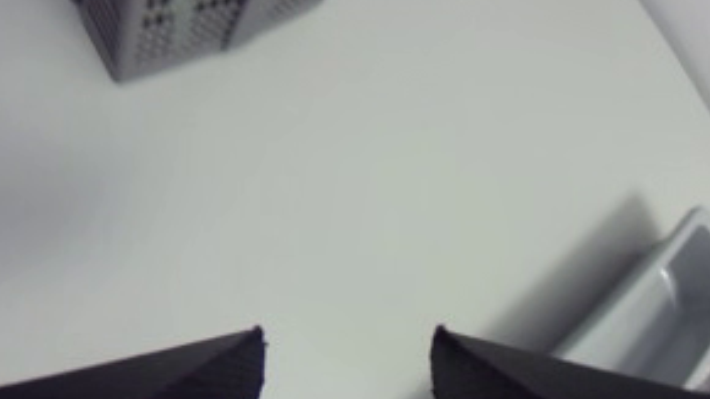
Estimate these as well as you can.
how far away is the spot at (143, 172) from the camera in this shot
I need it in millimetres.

261 millimetres

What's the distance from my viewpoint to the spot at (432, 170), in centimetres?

33.6 centimetres

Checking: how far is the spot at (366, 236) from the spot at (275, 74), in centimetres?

10.5 centimetres

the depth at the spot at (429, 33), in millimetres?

376 millimetres

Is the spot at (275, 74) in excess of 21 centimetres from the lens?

yes

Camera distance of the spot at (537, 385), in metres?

0.074 metres

